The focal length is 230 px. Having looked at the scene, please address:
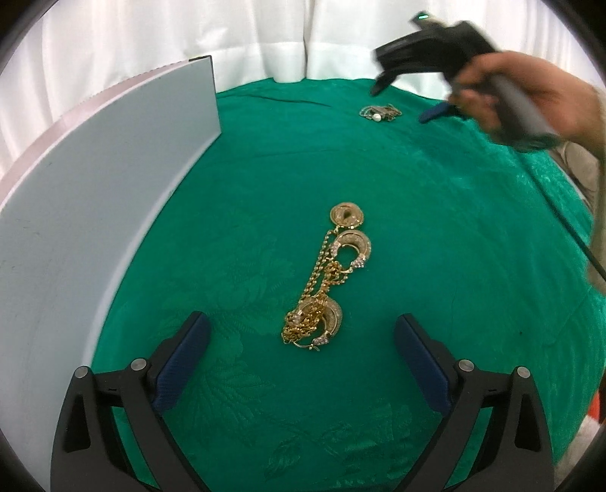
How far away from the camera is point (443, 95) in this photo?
1.293 feet

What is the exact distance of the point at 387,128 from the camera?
0.821 feet

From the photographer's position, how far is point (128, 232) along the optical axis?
0.13m

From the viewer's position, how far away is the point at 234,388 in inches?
3.53

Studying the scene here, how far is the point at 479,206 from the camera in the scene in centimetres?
16.6

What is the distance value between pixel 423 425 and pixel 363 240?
4.34 inches

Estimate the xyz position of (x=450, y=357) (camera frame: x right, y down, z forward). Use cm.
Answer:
(5.6, 4.1, 6.8)

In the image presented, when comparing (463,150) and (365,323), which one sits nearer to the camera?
(365,323)

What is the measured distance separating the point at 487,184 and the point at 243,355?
27.8cm

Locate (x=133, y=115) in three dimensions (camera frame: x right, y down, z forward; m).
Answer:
(-0.110, -0.088, 0.103)

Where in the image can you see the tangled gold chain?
(322, 280)

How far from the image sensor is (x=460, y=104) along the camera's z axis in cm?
18.2

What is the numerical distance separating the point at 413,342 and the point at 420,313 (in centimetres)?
3.3

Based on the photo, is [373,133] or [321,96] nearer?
[373,133]

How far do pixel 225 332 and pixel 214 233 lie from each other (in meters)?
0.07

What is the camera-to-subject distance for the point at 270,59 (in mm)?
339

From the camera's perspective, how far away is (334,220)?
0.15m

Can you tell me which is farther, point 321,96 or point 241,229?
point 321,96
